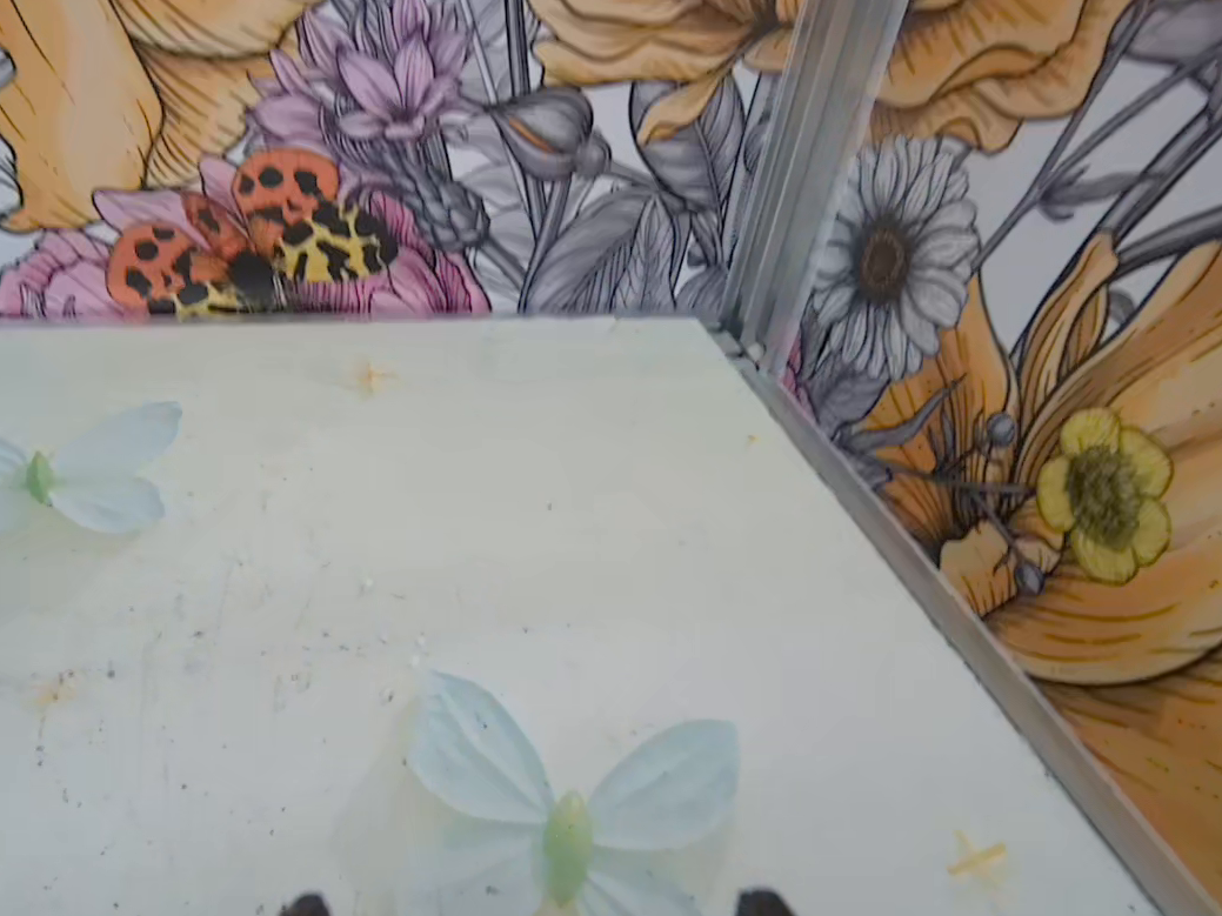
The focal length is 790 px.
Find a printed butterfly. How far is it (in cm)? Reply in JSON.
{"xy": [293, 235], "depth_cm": 43.5}
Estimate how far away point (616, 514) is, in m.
0.334
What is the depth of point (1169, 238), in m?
0.287
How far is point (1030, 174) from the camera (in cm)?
34.0
